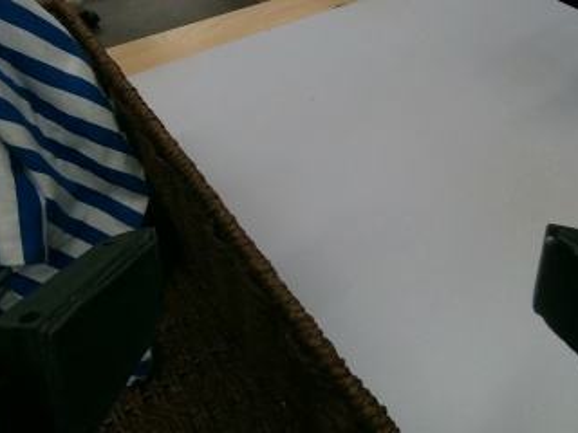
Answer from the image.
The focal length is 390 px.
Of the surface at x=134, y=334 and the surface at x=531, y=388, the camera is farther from the surface at x=531, y=388.
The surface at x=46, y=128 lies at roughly 196 millimetres from the camera.
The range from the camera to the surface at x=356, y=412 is 105 millimetres.
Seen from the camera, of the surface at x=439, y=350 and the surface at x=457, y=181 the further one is the surface at x=457, y=181.
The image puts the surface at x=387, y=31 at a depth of 460 millimetres.
